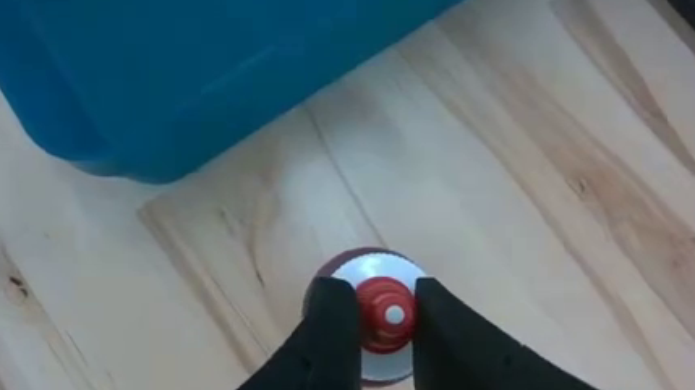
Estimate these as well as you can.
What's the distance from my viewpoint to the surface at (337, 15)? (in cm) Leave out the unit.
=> 16
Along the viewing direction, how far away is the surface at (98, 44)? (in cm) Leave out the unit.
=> 22
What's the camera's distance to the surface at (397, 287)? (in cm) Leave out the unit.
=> 11
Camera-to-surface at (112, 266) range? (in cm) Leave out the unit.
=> 20
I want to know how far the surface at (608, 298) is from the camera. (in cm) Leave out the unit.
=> 21
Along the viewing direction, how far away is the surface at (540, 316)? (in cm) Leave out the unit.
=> 21
